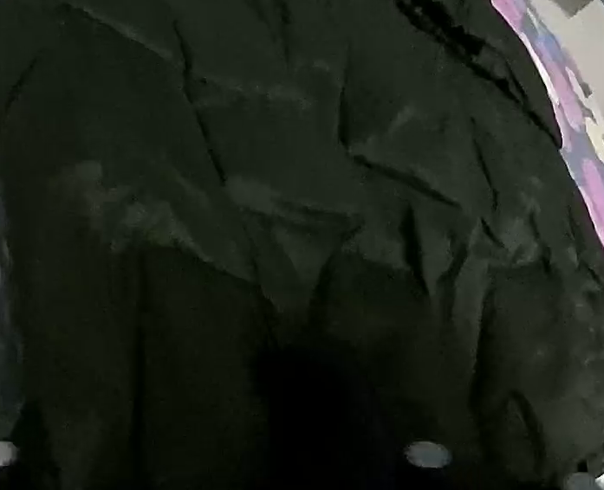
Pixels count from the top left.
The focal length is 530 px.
- pixel (226, 129) camera range: 14 cm.
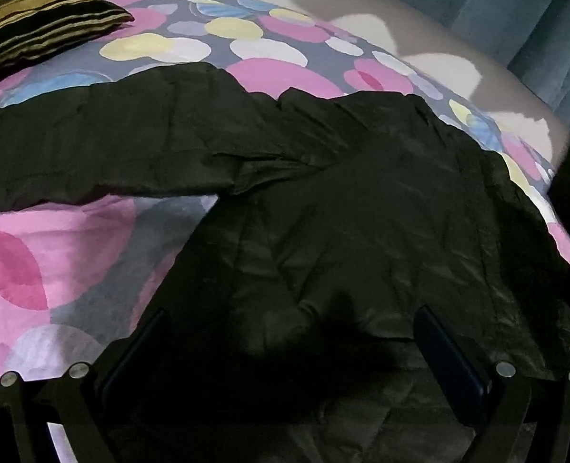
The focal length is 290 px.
- pixel (200, 5) camera range: 45 cm.
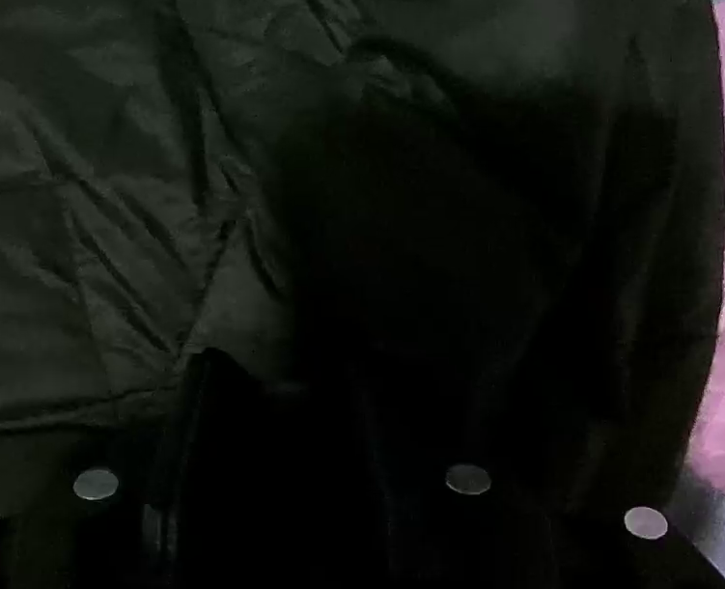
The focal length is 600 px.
- pixel (621, 357) camera range: 12 cm.
